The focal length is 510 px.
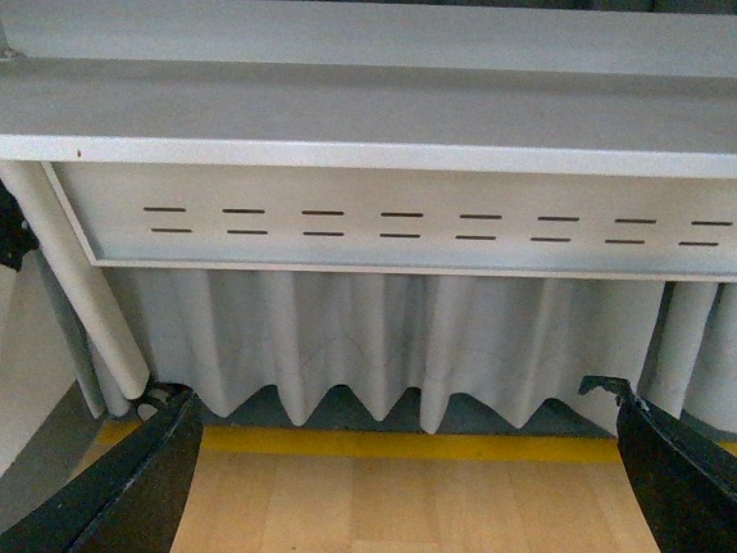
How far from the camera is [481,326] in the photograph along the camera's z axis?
78.1 cm

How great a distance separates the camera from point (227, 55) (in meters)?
0.572

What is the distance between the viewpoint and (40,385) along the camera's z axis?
0.650 m

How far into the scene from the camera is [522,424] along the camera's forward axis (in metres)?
0.801

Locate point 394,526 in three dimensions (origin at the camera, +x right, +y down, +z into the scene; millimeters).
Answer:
(36, 347, 701)

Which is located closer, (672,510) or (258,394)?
(672,510)

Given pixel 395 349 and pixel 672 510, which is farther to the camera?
pixel 395 349

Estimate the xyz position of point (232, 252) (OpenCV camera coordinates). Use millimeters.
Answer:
(-164, -29, 614)

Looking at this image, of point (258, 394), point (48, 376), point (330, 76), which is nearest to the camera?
point (330, 76)

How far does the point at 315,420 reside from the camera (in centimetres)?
82.7

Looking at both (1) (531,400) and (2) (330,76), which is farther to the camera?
(1) (531,400)

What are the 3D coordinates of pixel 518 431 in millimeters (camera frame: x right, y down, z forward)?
(246, 254, 838)

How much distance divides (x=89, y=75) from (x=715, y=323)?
0.829 meters

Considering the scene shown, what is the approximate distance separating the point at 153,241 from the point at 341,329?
30.7cm

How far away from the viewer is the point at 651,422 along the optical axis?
89 mm

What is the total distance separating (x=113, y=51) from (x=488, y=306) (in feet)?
1.907

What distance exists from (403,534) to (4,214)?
2.041ft

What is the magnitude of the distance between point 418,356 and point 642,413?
70.6 centimetres

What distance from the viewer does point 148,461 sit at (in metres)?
0.077

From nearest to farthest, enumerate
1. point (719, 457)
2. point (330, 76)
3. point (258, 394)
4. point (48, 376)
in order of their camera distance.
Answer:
point (719, 457) < point (330, 76) < point (48, 376) < point (258, 394)

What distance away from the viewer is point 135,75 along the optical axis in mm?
517

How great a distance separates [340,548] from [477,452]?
0.263 m

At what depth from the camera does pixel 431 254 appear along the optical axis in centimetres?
62.4
